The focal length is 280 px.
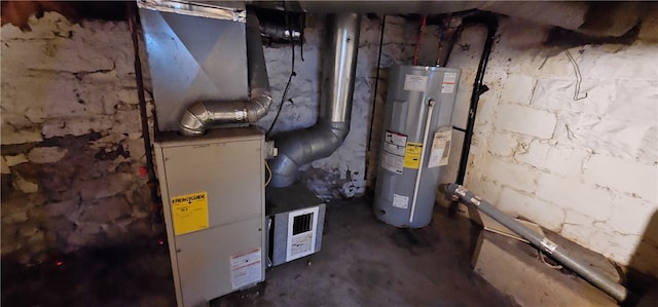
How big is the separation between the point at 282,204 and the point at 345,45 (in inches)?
41.8

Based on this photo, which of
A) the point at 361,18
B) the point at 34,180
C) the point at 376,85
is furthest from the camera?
the point at 376,85

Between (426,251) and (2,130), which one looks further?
(426,251)

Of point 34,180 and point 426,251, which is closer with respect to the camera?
point 34,180

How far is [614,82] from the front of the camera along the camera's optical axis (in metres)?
1.39

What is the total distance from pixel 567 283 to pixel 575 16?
4.09 feet

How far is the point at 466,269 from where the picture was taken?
1.70m

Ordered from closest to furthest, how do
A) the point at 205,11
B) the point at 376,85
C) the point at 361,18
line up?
1. the point at 205,11
2. the point at 361,18
3. the point at 376,85

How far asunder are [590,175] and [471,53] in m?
1.04

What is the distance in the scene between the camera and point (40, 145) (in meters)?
1.38

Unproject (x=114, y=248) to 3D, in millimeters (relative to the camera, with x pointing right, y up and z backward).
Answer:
(-1263, -563, -1648)

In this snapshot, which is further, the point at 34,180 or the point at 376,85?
the point at 376,85

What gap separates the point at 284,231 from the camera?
1524mm

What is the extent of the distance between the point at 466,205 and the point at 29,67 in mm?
2721

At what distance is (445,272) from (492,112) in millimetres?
1126

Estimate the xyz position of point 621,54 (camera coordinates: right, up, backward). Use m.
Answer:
(1.43, 0.48, -1.37)

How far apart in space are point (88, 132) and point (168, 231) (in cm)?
80

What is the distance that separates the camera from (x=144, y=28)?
1.10 m

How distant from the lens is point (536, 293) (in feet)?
4.72

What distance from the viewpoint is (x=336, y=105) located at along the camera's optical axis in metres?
1.88

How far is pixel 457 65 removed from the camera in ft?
6.91

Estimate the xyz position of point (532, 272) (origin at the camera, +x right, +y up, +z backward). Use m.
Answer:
(1.05, -0.62, -1.45)

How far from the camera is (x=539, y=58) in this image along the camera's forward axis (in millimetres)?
1664
